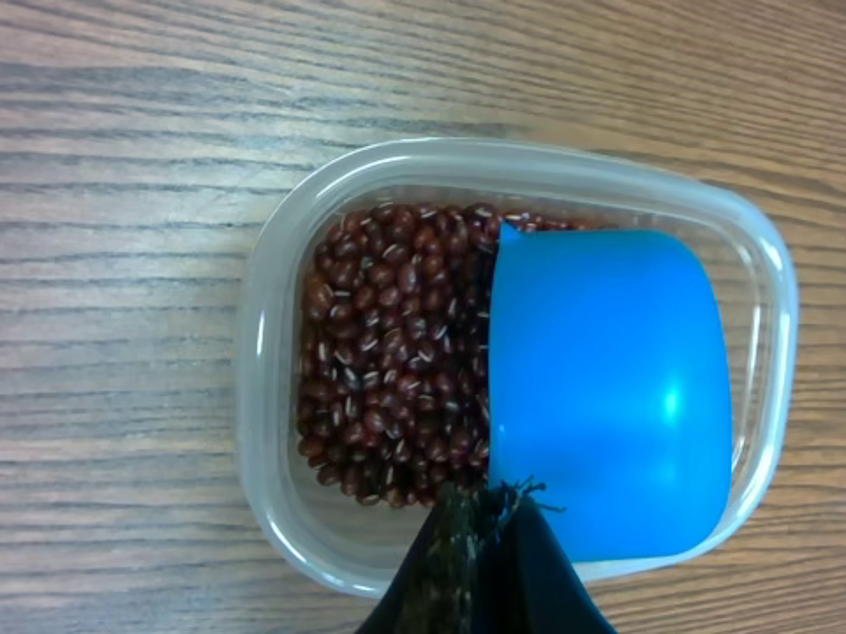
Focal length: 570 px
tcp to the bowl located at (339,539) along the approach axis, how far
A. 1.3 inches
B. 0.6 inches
A. 1.3 inches

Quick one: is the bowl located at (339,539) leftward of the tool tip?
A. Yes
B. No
A. Yes

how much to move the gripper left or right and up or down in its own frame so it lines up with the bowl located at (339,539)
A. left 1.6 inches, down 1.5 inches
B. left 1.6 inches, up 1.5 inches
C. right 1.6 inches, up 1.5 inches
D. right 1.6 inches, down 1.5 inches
A. left 1.6 inches, down 1.5 inches

